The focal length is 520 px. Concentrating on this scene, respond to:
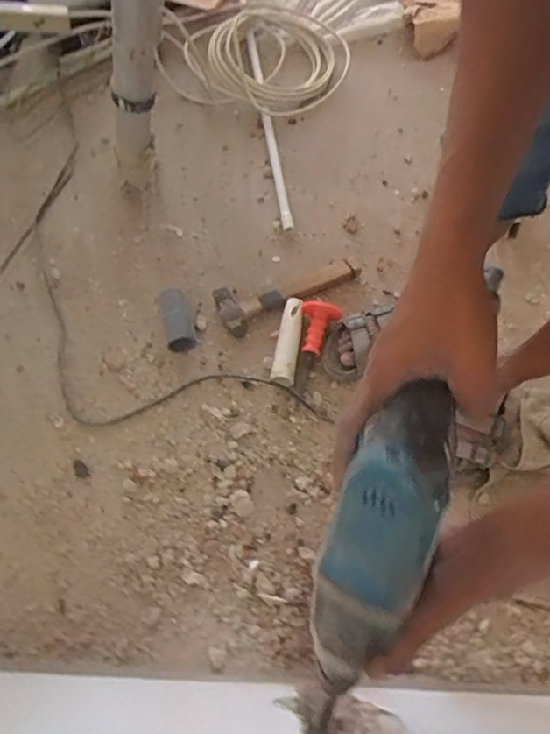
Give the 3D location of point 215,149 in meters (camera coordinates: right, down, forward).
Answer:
(-0.139, -0.503, 1.197)

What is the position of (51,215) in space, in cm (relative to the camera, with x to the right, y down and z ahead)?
(-48.6, -32.8, 112.5)

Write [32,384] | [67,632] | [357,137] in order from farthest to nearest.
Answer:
[357,137] → [32,384] → [67,632]

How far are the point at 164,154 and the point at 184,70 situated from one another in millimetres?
253

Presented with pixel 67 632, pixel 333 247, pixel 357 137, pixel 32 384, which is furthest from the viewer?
pixel 357 137

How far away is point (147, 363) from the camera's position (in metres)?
0.982

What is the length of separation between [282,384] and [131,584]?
1.377ft

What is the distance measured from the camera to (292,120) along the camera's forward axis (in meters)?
1.222

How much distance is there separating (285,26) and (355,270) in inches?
28.72

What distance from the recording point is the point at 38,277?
1066 millimetres

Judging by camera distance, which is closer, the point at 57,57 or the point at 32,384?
the point at 32,384

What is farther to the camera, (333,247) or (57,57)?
(57,57)

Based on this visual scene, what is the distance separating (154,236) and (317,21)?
2.462 ft

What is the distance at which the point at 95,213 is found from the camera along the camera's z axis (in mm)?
1129

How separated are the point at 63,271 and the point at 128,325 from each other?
7.69 inches

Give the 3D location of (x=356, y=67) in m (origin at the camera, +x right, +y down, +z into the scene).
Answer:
(0.200, -0.739, 1.280)

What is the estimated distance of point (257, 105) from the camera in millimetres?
1194

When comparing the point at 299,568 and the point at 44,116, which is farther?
the point at 44,116

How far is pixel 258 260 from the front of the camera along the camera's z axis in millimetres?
1091

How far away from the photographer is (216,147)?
119.8 cm

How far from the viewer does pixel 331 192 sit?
1156mm

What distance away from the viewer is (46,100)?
121.6 cm

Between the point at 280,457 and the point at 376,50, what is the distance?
1.065 metres
